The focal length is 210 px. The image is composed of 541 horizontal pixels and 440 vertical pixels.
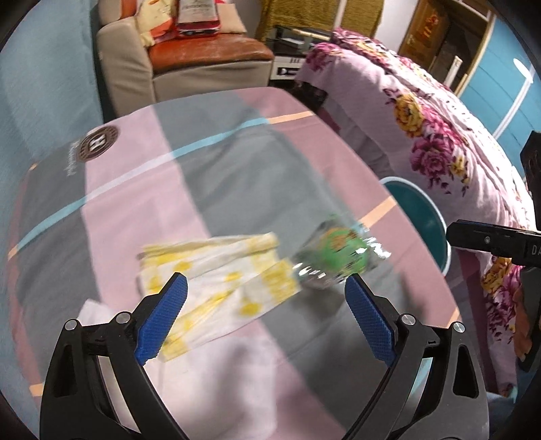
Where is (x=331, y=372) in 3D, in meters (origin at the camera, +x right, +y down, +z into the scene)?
(0.061, 0.139, 0.146)

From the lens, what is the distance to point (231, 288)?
17.6 centimetres

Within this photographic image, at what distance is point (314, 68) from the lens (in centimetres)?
60.2

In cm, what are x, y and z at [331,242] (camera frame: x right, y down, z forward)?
(6.0, 2.0, 17.9)

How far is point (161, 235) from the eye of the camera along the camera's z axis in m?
0.19

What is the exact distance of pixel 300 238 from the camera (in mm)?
210

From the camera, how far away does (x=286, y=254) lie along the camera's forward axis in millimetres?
199

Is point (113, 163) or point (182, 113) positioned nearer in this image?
point (113, 163)

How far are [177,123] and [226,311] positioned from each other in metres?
0.27

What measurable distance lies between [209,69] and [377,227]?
3.347 ft

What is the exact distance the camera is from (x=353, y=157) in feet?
0.96

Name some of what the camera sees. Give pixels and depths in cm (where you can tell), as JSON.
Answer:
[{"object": "orange cushion", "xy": [210, 51], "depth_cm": 74.4}, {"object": "white tissue", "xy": [98, 311], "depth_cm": 12.1}, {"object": "crumpled white-and-yellow wrapper", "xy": [216, 281], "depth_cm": 17.6}, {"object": "cloth-covered table", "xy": [189, 169], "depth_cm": 23.3}, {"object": "floral blanket", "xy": [440, 142]}, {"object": "bin", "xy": [419, 217], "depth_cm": 39.2}]

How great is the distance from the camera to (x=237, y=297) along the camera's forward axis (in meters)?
0.17

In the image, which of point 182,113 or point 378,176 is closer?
point 182,113

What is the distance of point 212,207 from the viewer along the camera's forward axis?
213 millimetres

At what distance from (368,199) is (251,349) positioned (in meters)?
0.23

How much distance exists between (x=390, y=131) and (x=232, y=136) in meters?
0.46

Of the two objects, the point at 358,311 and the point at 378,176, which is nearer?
the point at 358,311
